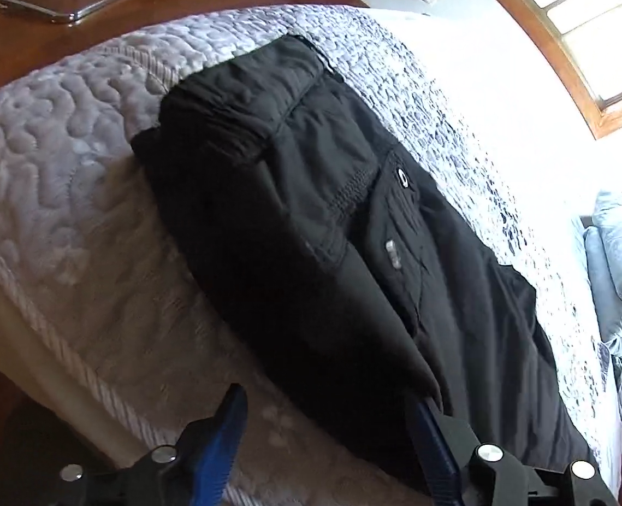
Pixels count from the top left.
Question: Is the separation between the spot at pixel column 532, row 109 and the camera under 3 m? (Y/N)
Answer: Y

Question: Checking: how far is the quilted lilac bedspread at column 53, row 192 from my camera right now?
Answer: Close to 0.142 m.

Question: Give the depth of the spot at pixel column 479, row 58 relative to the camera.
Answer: That's 1.166 m.

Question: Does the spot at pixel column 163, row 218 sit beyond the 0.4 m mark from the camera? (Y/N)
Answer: N

